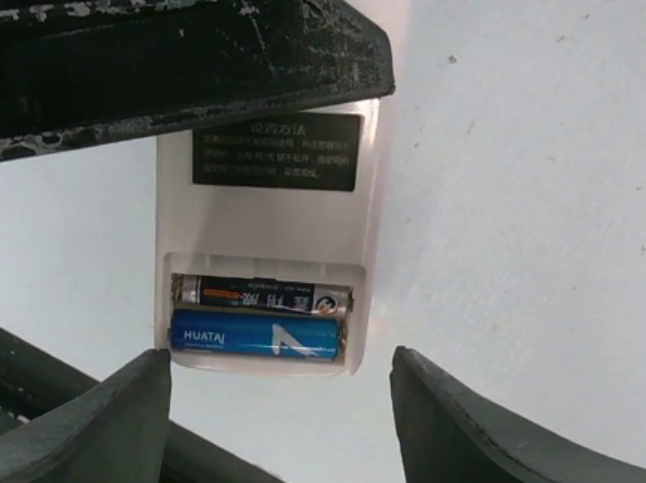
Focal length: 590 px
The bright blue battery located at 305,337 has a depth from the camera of 14.3 cm.
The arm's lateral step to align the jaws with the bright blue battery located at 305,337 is 0.6 cm to the right.
